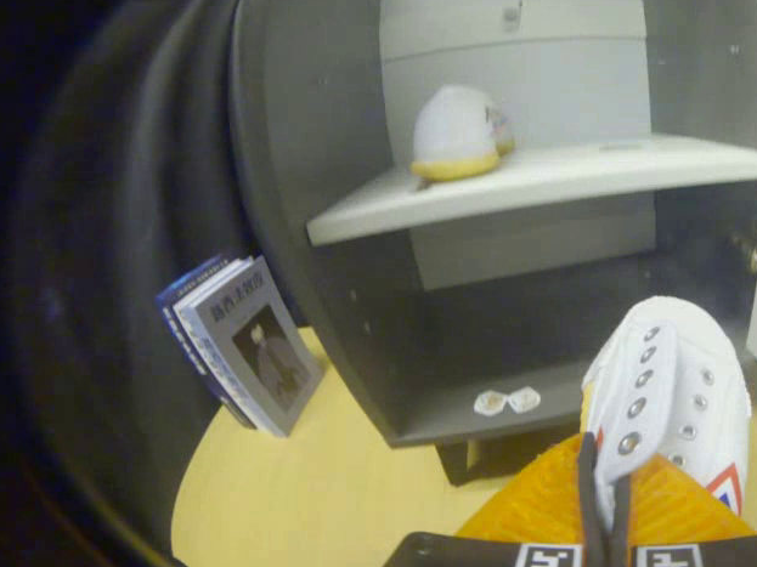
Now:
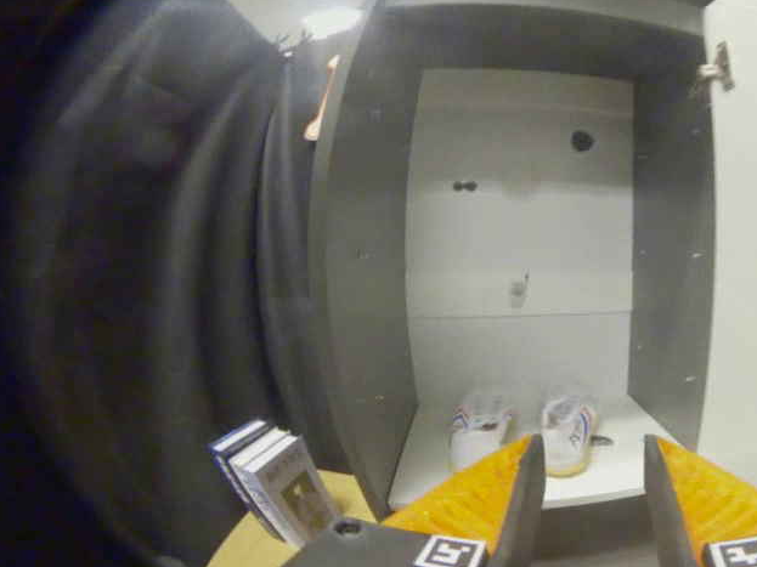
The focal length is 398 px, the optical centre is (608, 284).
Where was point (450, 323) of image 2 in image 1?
[430, 68]
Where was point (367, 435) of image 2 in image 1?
[294, 115]
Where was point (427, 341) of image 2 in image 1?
[403, 93]
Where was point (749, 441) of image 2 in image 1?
out of view
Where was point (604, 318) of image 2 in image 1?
[617, 53]
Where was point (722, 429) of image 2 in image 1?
out of view
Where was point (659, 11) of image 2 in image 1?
out of view
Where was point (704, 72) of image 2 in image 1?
out of view
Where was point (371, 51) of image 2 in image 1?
out of view
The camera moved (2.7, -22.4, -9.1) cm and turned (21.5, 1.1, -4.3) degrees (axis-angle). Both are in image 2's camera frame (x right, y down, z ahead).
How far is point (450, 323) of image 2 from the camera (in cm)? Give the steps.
Match in image 1: (430, 68)
Lens distortion: too large to triangulate
Estimated depth ≈ 55.5 cm
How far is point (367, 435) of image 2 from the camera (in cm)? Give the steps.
Match in image 1: (294, 115)
Lens distortion: too large to triangulate
Estimated depth ≈ 28.9 cm
